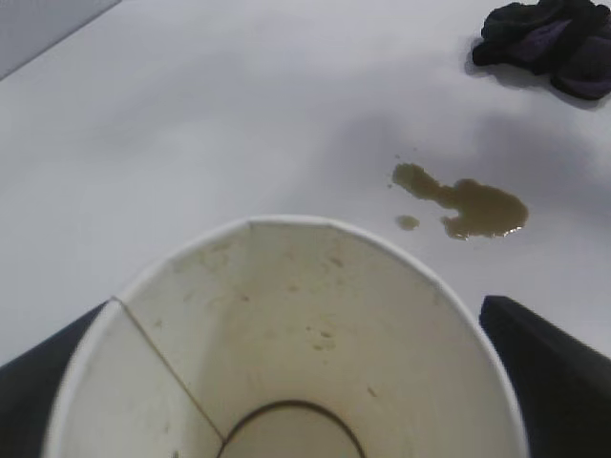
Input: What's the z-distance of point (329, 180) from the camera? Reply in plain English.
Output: Around 28 centimeters.
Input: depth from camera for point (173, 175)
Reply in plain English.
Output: I'd say 28 centimeters.
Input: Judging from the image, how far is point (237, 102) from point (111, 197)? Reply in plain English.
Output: Roughly 10 centimeters in a straight line.
